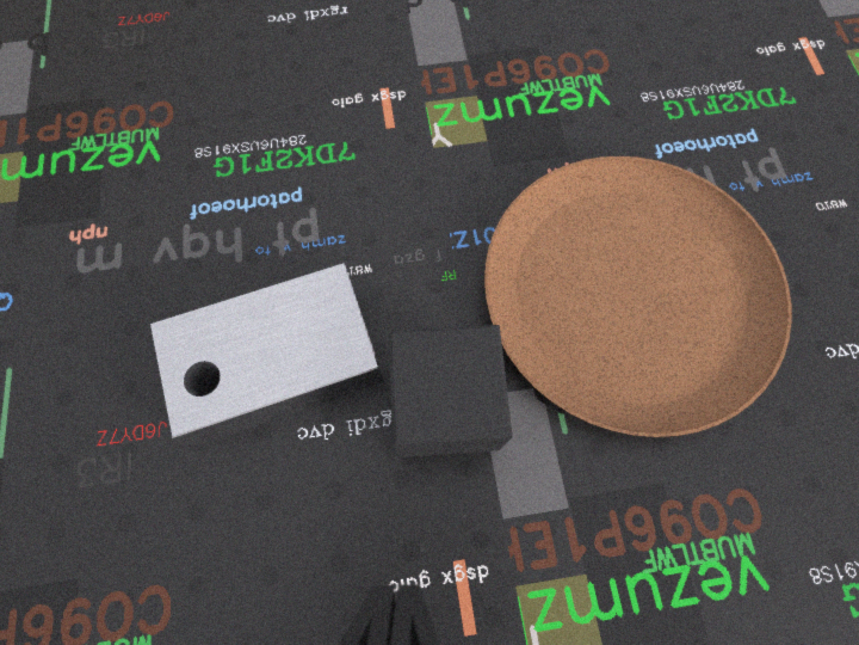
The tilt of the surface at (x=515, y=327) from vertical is 69 degrees.
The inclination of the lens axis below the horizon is 70 degrees.
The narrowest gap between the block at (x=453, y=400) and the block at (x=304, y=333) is 0.5 cm.
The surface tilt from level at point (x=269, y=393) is 0 degrees.
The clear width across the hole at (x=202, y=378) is 1.5 cm.
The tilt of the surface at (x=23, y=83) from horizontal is 0 degrees.
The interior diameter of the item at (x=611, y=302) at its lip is 13.4 cm.
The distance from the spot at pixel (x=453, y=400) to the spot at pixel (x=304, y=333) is 7.0 cm.
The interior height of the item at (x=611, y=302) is 0.8 cm.
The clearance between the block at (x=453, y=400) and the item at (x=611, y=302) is 0.5 cm.
